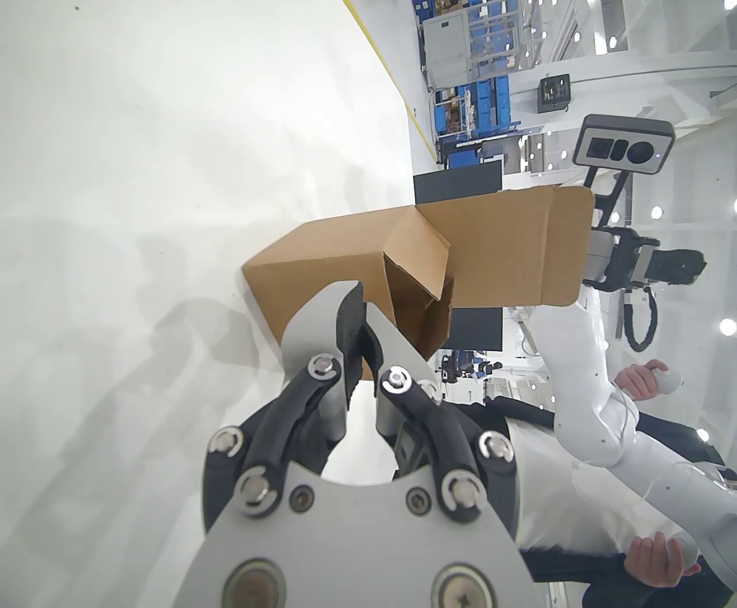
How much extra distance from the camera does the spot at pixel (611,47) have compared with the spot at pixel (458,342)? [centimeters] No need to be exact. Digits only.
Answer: 324
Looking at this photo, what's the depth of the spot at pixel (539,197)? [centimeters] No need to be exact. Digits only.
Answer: 15
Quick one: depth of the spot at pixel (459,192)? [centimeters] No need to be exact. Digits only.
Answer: 102
